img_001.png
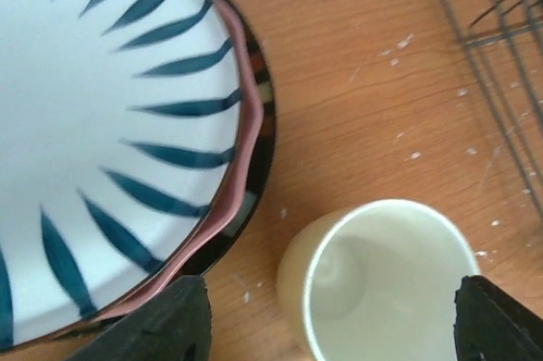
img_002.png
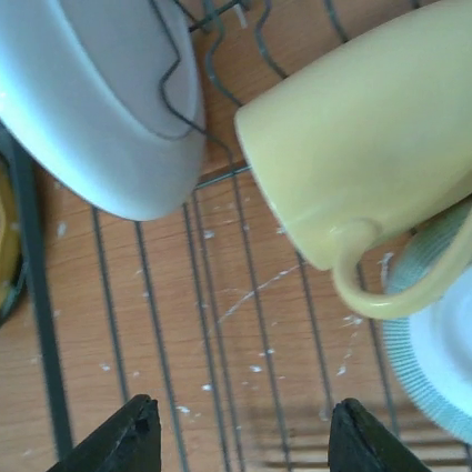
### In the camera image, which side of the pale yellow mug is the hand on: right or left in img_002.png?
Left

